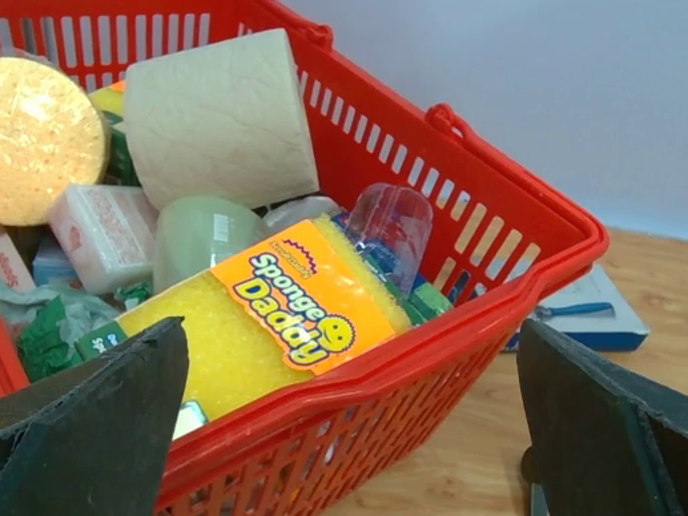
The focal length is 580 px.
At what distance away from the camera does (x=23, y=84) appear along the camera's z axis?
0.361 meters

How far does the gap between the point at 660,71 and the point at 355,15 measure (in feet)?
1.284

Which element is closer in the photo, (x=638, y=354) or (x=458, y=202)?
(x=458, y=202)

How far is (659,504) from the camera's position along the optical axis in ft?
0.261

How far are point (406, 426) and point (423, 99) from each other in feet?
1.584

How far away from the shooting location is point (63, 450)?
0.281 ft

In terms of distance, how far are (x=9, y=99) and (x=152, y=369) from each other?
1.024 feet

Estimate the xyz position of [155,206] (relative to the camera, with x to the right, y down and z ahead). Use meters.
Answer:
(-0.122, -0.033, 0.373)

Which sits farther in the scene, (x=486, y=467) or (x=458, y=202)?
(x=486, y=467)

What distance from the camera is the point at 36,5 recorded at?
0.456 meters

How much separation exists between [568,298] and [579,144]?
26.1cm

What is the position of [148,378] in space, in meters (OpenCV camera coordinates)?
(-0.041, 0.025, 0.121)

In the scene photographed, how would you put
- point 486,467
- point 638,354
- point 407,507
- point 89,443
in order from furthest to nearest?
point 638,354 → point 486,467 → point 407,507 → point 89,443

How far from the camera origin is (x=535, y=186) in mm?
355

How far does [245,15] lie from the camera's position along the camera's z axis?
1.782 ft

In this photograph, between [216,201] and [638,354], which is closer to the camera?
[216,201]

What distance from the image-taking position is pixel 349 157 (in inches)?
18.84

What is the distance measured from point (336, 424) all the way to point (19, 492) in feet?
0.610

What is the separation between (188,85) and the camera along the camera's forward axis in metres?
0.354

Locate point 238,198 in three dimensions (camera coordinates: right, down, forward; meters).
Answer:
(-0.068, -0.039, 0.377)

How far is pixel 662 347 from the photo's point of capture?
64.4 cm

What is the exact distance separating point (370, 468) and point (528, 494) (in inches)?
6.11

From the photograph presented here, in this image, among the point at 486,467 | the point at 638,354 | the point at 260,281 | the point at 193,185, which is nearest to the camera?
the point at 260,281
